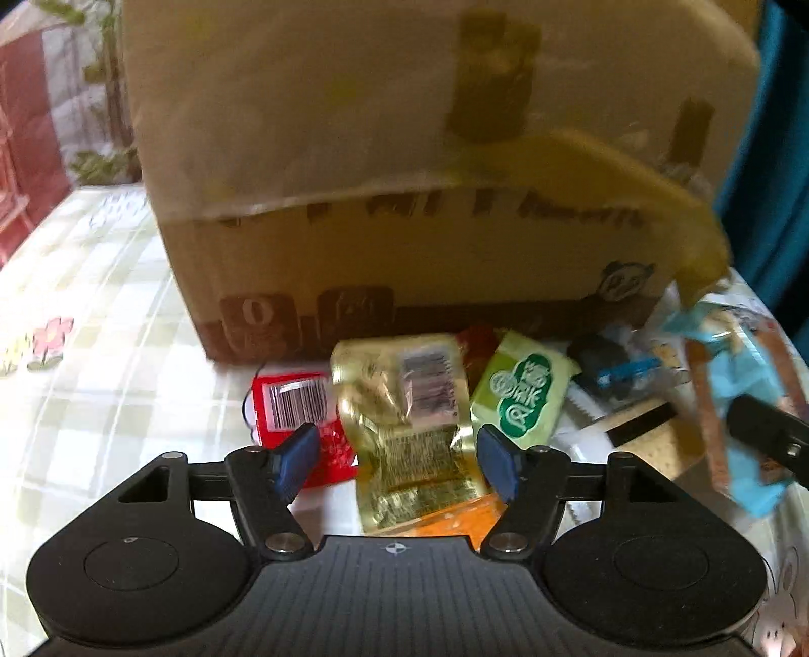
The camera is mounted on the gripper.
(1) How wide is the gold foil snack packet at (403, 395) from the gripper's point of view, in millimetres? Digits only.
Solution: 54
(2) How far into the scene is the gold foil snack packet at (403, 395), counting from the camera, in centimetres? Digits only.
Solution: 16.0
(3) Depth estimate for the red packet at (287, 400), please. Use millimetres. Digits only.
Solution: 173
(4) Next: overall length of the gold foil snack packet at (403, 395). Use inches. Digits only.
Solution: 3.1
